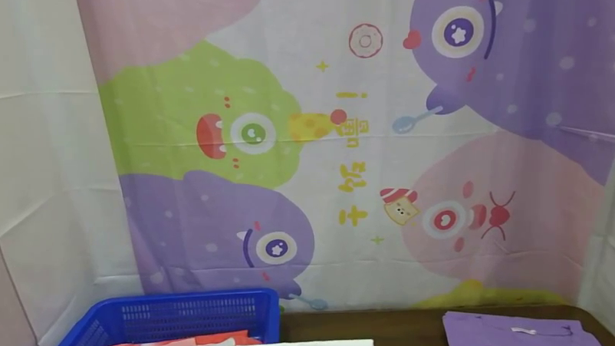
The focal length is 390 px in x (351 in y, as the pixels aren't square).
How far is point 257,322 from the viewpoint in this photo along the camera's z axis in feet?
2.37

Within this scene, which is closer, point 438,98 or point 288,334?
point 438,98

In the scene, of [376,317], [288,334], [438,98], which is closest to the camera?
[438,98]

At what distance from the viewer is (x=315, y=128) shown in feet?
2.26

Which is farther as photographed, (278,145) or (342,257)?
(342,257)

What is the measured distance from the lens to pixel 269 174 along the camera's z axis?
732 millimetres

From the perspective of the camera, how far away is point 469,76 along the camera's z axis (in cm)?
65.3

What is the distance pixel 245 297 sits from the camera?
751mm

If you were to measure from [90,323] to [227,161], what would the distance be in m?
0.40

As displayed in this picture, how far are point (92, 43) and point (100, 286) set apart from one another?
50.8 cm

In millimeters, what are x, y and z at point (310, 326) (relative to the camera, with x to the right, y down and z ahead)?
(5, 366, 803)

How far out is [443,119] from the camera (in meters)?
0.69

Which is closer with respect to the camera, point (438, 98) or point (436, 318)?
point (438, 98)

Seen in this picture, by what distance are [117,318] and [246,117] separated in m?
0.49

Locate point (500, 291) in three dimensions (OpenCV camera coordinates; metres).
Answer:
(0.435, 0.297, 0.829)

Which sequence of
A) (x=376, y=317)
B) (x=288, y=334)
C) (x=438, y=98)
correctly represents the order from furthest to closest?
(x=376, y=317)
(x=288, y=334)
(x=438, y=98)

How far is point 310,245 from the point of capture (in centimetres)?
78.0

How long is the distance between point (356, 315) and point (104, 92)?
70.7 cm

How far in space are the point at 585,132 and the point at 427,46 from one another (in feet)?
1.09

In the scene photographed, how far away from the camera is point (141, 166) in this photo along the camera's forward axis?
2.413 feet

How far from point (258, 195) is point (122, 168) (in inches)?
10.35

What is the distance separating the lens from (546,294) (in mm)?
815

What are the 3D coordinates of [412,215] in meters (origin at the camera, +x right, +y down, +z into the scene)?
(0.209, 0.093, 0.753)
